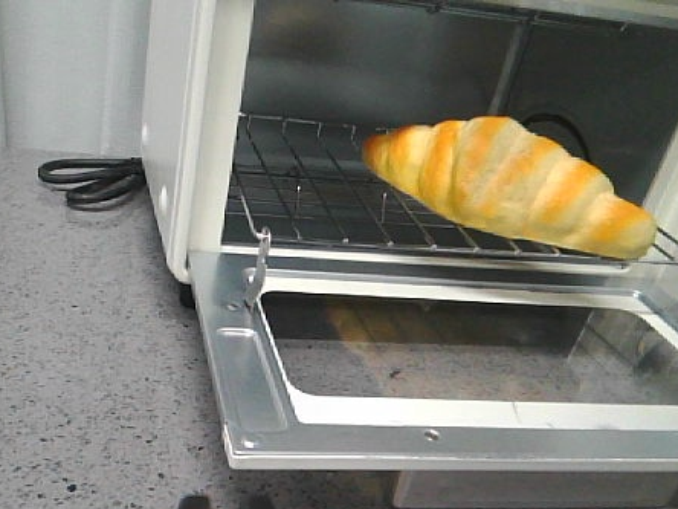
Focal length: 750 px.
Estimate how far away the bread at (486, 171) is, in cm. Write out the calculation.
Real span ~ 15.3 cm
Endpoints: (367, 139), (652, 217)
Span in pixels = sqrt((652 - 367)**2 + (217 - 139)**2) = 295 px
Distance = focal length * real span / span in pixels = 750 * 15.3 / 295 = 38.9 cm
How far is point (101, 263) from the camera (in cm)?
47.1
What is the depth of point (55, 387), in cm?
35.3
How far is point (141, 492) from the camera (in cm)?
30.0
